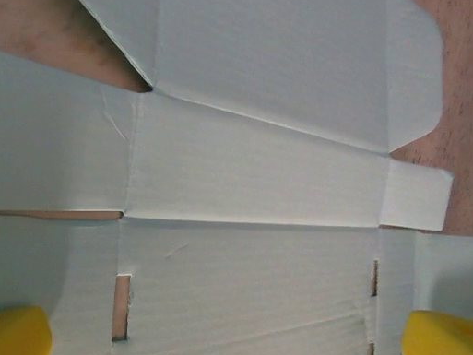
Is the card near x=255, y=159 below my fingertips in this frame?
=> No.
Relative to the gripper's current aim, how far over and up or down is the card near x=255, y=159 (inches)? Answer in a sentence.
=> It needs 0.5 inches to the right and 0.8 inches up.
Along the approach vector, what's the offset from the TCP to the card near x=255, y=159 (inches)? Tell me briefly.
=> Looks like 2.7 inches.
